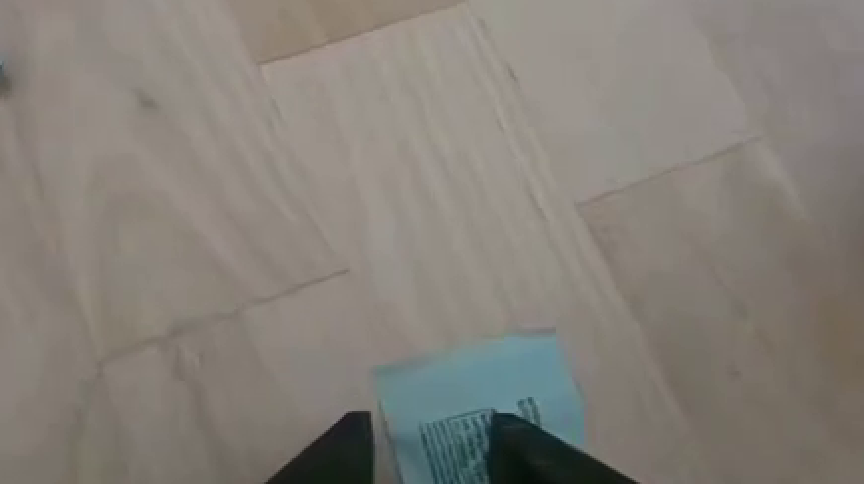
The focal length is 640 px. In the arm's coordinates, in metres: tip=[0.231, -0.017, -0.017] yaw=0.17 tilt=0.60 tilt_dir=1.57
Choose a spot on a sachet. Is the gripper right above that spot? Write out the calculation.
Sachet: at (451, 445)
Spot straight below the gripper: (426, 436)
Error right in the picture ≈ 0.004 m
Error up in the picture ≈ -0.002 m
Picture right, in the arm's axes = (cos(yaw), sin(yaw)) = (cos(0.17), sin(0.17)) = (0.986, 0.169)
Picture up, in the arm's axes = (-sin(yaw), cos(yaw)) = (-0.169, 0.986)
Move = error right × picture right + error up × picture up = 0.004 × (0.986, 0.169) + (-0.002) × (-0.169, 0.986) = (0.004, -0.001) m
Target = tip + move = (0.231, -0.017) + (0.004, -0.001) = (0.235, -0.018) m
Distance to move = √(0.004² + (-0.001)²) = 0.004 m
Lined up (within 0.02 m)? 0.004 < 0.02, so yes
